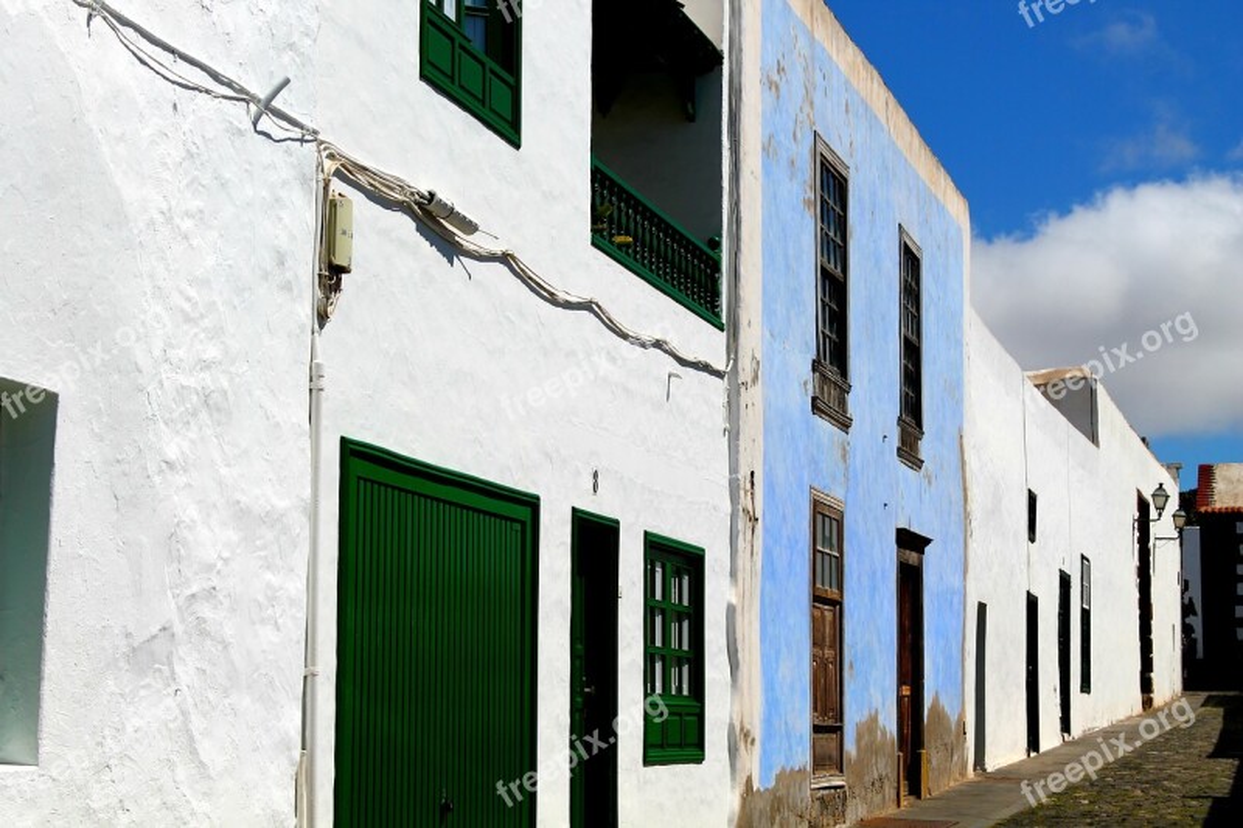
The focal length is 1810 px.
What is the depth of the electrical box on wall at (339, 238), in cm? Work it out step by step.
Opposite edges: (340, 193), (339, 273)
True span: about 33.4 cm
Span in the image = sqrt((340 - 339)^2 + (273 - 193)^2) = 80 px
Distance = focal length * true span / span in the image = 1810 * 33.4 / 80 = 755.7 cm
